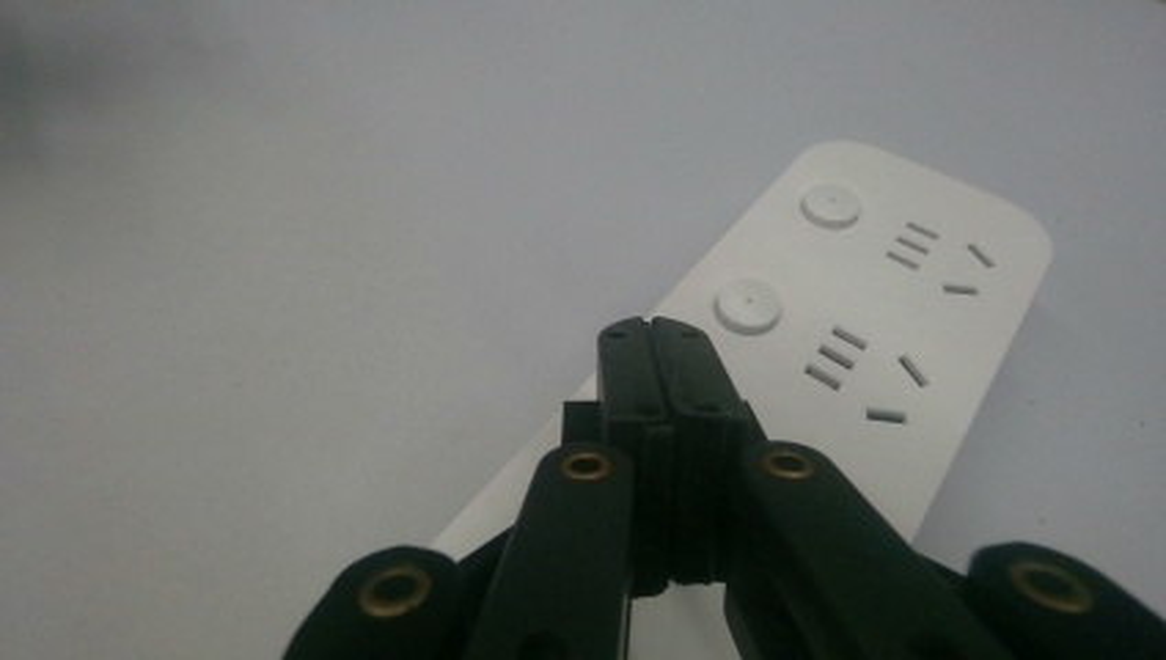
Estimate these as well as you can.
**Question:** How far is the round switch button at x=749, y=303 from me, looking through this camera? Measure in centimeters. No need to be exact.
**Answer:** 13 cm

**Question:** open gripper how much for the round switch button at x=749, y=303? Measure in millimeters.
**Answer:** 14 mm

